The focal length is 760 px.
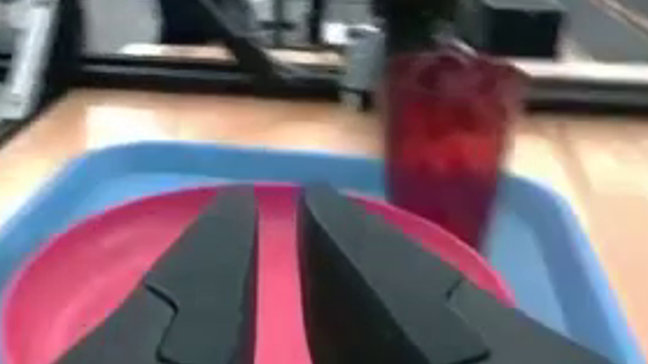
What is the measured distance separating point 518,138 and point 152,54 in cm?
40.6

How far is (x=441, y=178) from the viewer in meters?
0.46

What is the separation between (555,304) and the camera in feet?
1.48

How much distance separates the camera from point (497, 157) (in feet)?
1.50

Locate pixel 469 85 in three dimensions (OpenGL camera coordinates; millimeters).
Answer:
(89, 62, -487)

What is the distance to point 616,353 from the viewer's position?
37.7 cm

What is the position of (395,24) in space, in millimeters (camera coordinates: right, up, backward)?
(68, 156, -746)

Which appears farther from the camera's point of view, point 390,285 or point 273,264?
point 273,264

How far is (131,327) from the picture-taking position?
0.212 ft

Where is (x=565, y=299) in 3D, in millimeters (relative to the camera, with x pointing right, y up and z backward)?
(129, -62, -446)

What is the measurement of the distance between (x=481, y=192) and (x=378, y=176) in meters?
0.11

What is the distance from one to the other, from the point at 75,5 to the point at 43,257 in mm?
447

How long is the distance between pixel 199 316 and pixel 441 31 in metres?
0.70

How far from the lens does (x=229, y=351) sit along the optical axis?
63mm

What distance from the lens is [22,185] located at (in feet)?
1.86

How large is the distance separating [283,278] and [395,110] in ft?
0.39

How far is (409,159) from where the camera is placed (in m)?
0.46

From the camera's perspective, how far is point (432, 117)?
1.460ft

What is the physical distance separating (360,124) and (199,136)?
0.494 ft
